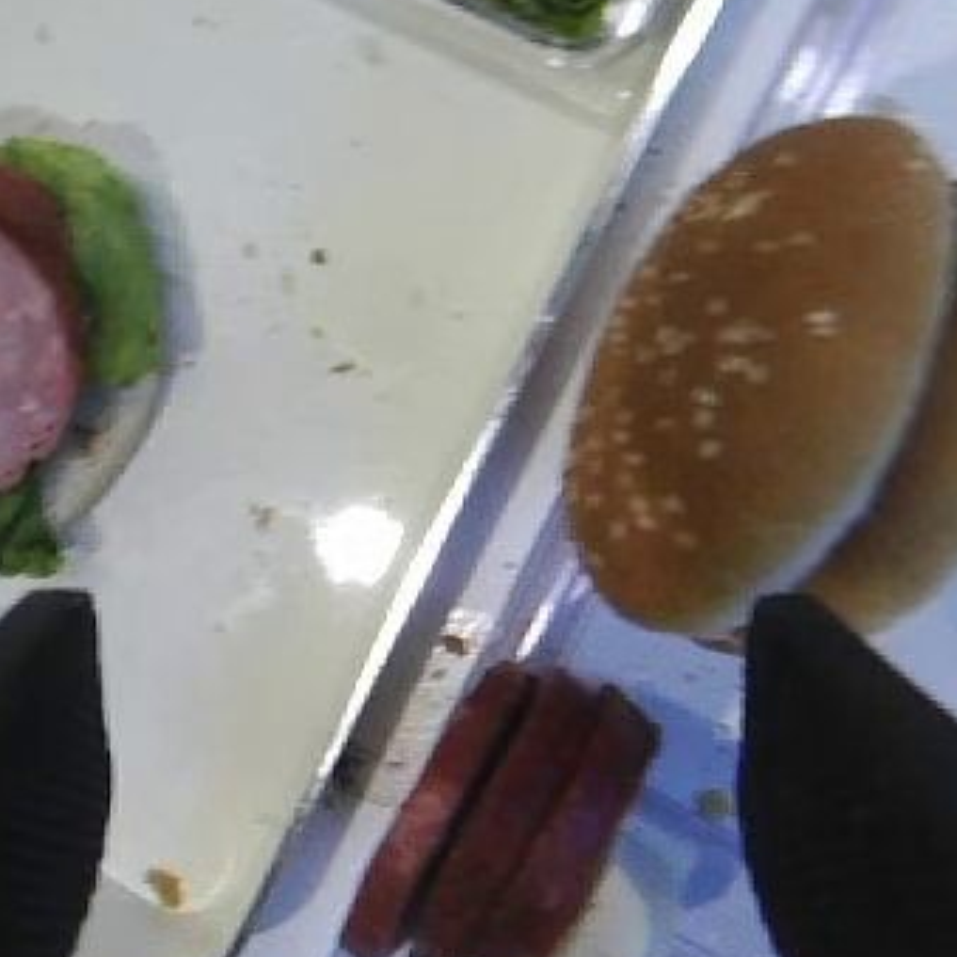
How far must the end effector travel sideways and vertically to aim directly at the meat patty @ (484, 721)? Right 1.2cm, down 9.0cm
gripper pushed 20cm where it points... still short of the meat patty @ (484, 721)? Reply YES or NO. NO
